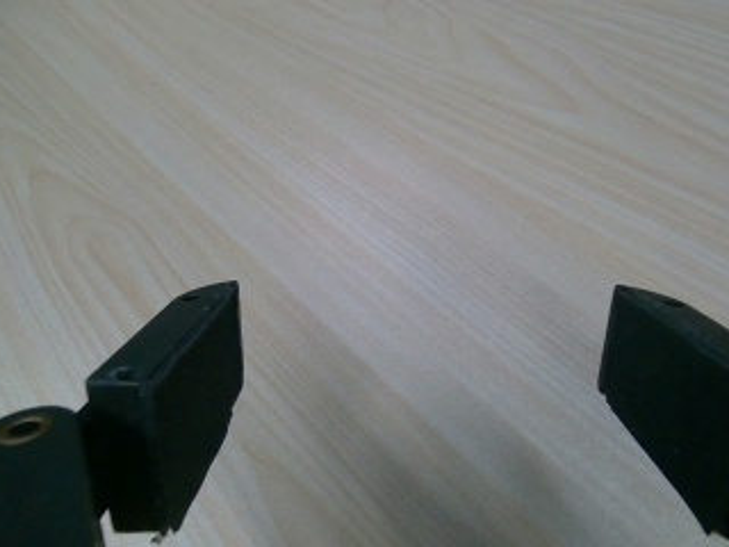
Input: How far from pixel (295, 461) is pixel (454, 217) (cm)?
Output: 9.4
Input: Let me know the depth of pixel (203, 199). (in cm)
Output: 18.8
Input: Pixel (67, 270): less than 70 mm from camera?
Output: nope
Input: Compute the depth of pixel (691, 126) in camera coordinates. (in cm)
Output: 18.2
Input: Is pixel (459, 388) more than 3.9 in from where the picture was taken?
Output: yep
